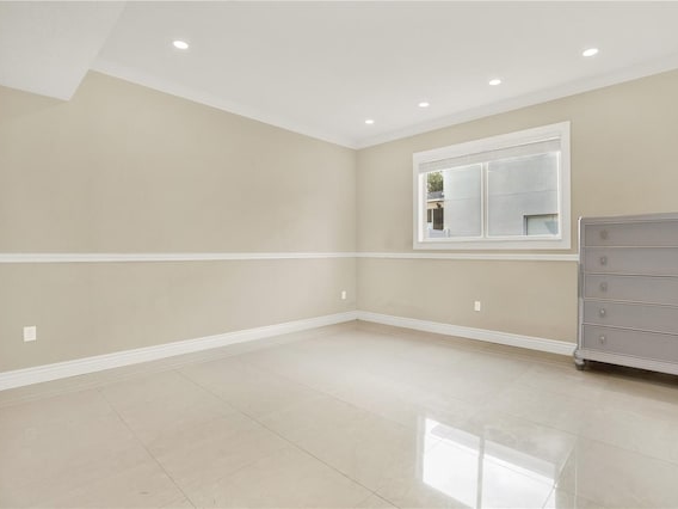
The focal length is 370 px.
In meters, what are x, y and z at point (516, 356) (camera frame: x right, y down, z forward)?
(1.80, 1.03, 3.64)

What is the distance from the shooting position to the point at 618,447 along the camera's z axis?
6.40ft

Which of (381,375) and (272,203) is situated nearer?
(381,375)

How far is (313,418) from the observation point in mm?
2374

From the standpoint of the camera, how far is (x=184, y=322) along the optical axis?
3847mm

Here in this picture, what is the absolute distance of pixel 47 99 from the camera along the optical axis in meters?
3.08

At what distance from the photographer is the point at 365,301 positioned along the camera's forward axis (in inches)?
222

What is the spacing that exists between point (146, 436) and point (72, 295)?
5.50 feet

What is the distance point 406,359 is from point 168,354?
7.70ft

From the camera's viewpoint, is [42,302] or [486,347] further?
[486,347]

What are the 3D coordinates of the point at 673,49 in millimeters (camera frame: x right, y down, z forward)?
(2755, -1683, 2895)

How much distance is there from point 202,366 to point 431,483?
2.44 m

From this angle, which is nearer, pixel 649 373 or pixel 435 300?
pixel 649 373

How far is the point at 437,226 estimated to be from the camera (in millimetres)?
4895

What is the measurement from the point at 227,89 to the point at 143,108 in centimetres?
81

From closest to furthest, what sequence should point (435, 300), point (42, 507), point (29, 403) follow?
point (42, 507) → point (29, 403) → point (435, 300)

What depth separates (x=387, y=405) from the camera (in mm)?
2550

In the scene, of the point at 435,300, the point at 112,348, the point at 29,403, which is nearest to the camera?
the point at 29,403

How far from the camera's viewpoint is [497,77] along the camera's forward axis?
343 centimetres

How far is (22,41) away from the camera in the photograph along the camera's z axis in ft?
7.50

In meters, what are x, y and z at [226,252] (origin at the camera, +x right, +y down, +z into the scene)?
(-1.25, -0.02, 4.19)

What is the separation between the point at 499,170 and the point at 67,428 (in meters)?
4.54

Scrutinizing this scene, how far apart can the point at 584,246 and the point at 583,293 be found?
0.42 m
